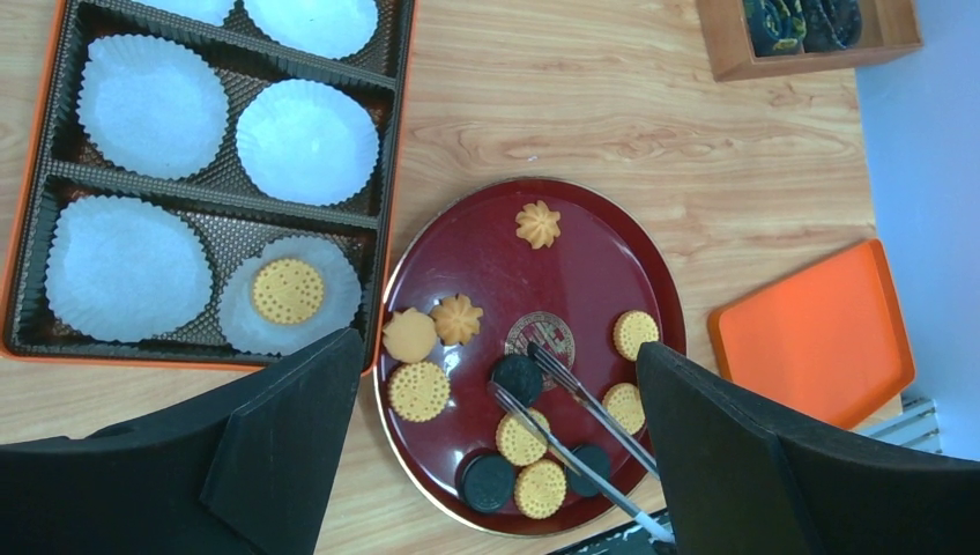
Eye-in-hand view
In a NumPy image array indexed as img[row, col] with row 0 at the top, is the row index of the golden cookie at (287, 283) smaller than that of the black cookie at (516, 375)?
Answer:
yes
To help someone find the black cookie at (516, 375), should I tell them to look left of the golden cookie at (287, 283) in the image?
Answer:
no
